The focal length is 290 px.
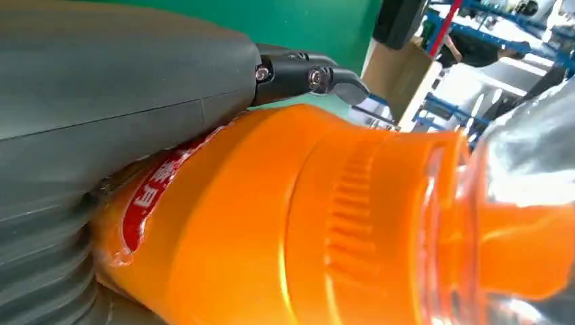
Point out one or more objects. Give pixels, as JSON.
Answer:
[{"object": "bottle", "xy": [270, 223]}]

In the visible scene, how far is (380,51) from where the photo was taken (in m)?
0.955
